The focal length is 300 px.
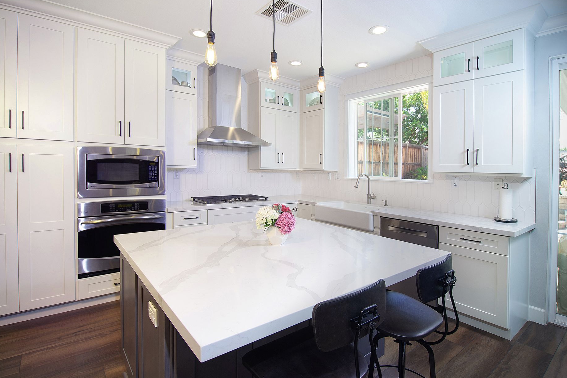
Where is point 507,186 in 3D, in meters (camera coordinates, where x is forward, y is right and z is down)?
(2.70, 2.06, -0.02)

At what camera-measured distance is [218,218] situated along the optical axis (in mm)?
3503

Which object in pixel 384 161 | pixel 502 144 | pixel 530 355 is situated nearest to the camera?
pixel 530 355

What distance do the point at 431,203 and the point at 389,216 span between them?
673 mm

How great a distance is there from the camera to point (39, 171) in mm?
2548

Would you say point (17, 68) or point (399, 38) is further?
point (399, 38)

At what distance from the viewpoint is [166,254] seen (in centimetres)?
160

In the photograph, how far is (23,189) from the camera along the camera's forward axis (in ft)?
8.20

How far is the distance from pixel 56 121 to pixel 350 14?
106 inches

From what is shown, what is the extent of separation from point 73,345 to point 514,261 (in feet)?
11.5

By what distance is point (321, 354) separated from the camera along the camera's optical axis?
1.13m

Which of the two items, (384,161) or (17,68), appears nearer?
(17,68)

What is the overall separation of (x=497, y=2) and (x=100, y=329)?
13.4 ft

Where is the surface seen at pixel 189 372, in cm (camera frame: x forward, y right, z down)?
(112, -35, 68)

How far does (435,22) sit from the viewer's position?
2.63m

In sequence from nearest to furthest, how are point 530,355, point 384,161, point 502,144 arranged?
point 530,355, point 502,144, point 384,161

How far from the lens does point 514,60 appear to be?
2.47 metres

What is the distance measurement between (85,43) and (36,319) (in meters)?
2.49

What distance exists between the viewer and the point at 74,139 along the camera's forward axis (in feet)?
8.82

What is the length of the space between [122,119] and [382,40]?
8.84ft

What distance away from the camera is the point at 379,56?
3416 mm

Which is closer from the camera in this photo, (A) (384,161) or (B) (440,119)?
(B) (440,119)

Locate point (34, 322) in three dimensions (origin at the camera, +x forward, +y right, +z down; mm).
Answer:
(2593, -2144, 1151)
